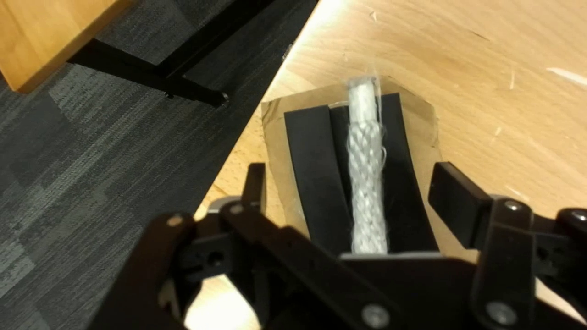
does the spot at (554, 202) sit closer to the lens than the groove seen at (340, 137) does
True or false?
false
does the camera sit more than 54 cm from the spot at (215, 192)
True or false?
false
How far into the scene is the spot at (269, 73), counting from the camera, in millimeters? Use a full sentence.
The spot at (269, 73) has a depth from the camera of 1137 mm.
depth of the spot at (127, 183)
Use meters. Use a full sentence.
The estimated depth of the spot at (127, 183) from the camera is 1.273 m.
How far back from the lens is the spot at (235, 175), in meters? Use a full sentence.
In camera coordinates, the spot at (235, 175) has a depth of 0.265 m.
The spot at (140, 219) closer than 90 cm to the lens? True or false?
false
